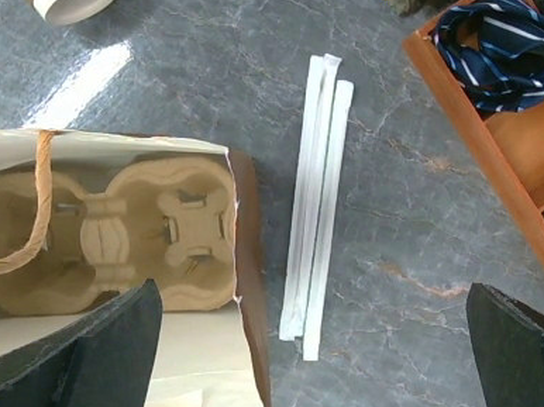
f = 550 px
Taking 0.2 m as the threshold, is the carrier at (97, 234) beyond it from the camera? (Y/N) Y.
